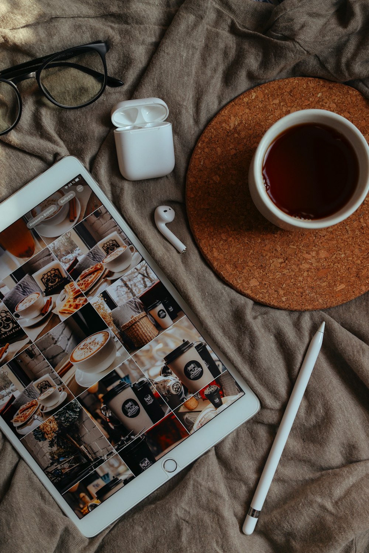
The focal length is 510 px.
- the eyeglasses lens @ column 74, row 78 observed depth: 39.0 centimetres.
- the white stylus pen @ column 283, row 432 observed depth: 39.4 centimetres.
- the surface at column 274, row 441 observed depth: 39.6 centimetres.
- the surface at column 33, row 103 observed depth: 39.5 centimetres.
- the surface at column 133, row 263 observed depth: 38.9 centimetres.
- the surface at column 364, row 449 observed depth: 39.5 centimetres.
